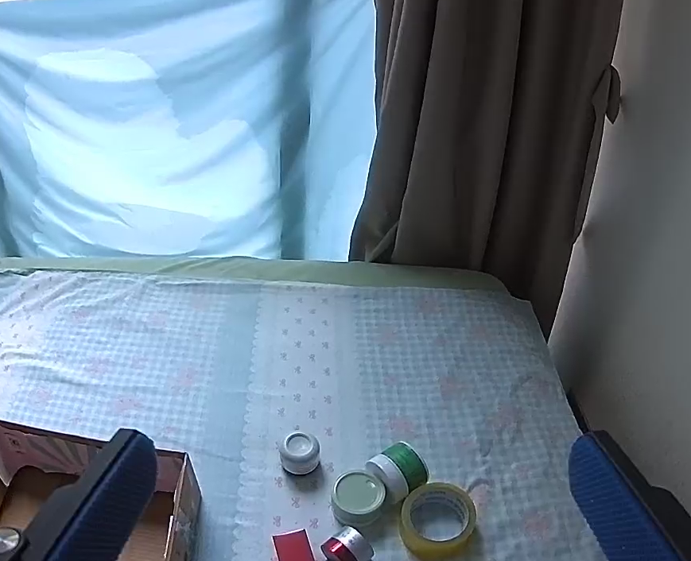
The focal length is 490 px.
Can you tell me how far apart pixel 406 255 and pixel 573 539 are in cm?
69.5

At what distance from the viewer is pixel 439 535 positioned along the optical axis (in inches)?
22.16

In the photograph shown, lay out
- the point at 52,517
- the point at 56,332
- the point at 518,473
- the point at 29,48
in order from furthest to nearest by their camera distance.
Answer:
the point at 29,48
the point at 56,332
the point at 518,473
the point at 52,517

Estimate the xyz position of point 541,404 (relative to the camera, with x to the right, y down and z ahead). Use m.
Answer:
(0.326, 0.206, 0.750)

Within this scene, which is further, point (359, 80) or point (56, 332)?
point (359, 80)

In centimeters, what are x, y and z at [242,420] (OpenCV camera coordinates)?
(-15.7, 21.1, 70.7)

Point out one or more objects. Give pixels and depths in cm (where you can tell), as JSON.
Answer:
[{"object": "white jar", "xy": [299, 453], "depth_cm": 63.8}, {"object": "yellow tape roll", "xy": [436, 517], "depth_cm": 58.5}, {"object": "green-lidded jar", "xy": [400, 466], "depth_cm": 58.7}, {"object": "bed", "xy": [217, 341], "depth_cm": 84.3}, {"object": "pale green tin", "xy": [359, 496], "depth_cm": 57.8}, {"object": "open cardboard box", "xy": [31, 497]}]

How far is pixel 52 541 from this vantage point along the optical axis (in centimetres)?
6.7

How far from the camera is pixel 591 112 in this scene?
819mm

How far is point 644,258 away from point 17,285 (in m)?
1.289

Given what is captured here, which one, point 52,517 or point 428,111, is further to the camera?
point 428,111

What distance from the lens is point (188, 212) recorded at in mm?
1264

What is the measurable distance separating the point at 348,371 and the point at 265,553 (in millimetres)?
340

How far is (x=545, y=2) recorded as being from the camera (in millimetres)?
752

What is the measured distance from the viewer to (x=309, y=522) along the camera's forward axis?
581 millimetres

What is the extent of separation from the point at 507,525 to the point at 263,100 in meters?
0.993

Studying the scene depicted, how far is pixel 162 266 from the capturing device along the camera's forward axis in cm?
101.8

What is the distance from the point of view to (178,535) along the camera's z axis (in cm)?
48.3
